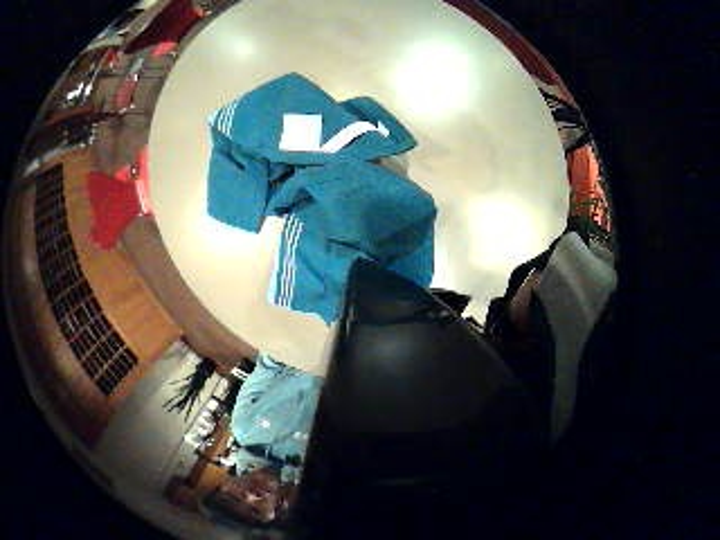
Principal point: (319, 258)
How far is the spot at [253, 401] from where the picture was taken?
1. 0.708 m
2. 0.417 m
2. 0.417 m
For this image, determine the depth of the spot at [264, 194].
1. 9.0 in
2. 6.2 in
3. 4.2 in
1. 9.0 in
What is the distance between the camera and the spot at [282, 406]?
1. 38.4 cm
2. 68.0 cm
1. 38.4 cm
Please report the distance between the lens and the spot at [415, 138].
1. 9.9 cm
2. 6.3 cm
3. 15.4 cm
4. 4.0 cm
3. 15.4 cm
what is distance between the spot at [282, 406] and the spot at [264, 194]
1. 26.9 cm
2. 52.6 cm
2. 52.6 cm
